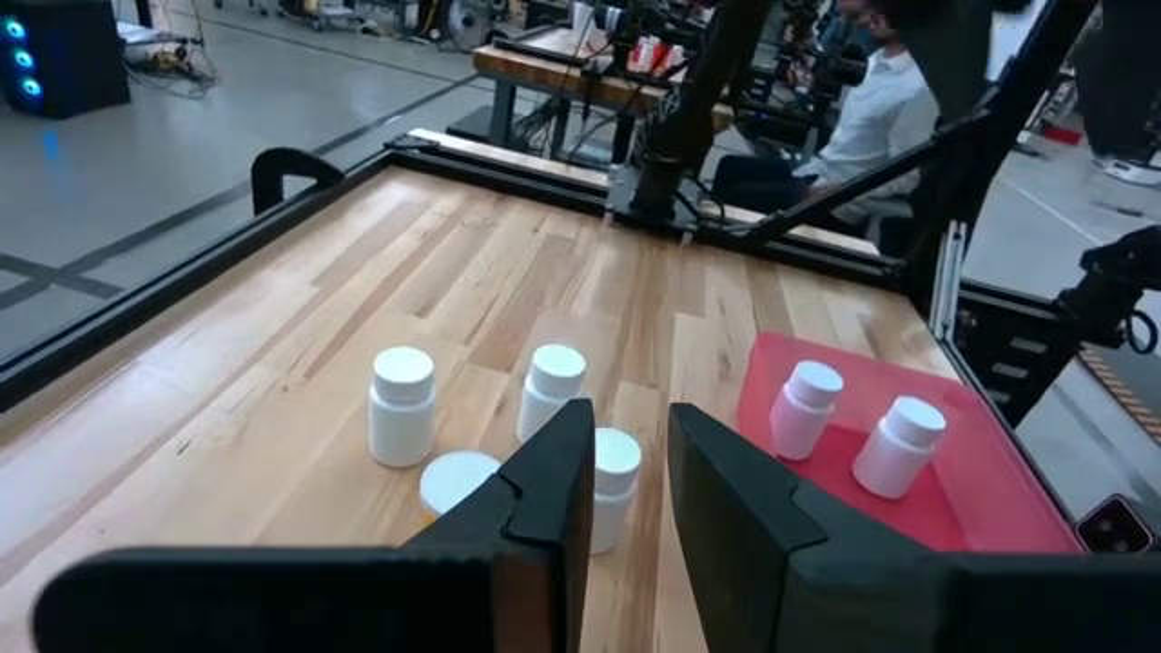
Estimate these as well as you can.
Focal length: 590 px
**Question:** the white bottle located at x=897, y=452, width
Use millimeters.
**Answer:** 40mm

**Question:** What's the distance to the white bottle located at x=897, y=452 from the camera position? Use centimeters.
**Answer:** 42.0cm

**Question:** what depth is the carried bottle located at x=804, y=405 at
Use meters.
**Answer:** 0.434m

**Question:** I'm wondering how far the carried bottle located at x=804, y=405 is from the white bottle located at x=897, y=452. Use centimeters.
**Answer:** 7.1cm

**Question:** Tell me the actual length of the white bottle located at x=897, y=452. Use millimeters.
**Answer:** 77mm

